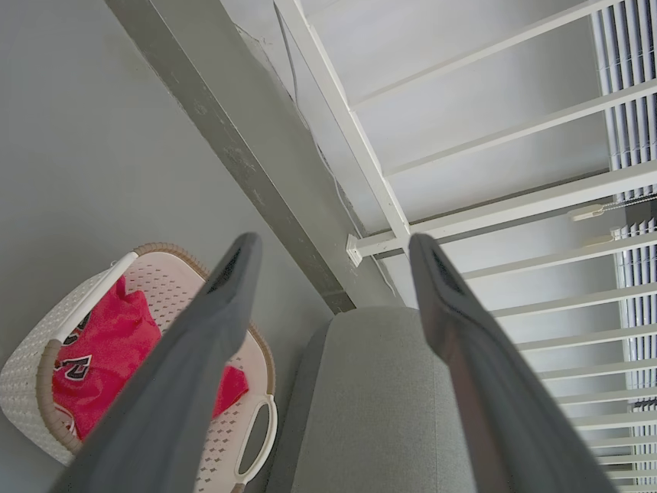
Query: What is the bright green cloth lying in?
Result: The cloth is red, not green; it's in a basket.
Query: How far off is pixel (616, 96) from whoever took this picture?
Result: roughly 0.686 m
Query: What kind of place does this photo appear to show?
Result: A room inside a home
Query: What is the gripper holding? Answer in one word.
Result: Nothing
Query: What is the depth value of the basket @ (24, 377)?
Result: roughly 0.314 m
